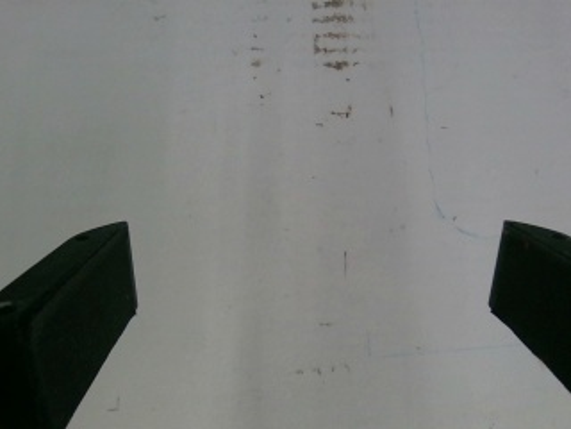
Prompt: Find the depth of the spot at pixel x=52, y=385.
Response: Maybe 62 mm.

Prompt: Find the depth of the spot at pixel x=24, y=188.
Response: Maybe 222 mm.

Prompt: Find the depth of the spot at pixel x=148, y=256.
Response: Maybe 228 mm.

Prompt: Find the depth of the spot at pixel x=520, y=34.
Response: Maybe 288 mm.

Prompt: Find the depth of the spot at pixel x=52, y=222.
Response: Maybe 222 mm.

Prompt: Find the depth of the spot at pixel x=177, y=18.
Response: Maybe 248 mm.

